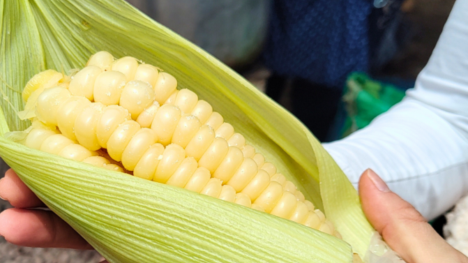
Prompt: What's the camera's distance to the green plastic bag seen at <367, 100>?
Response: About 109.4 cm.

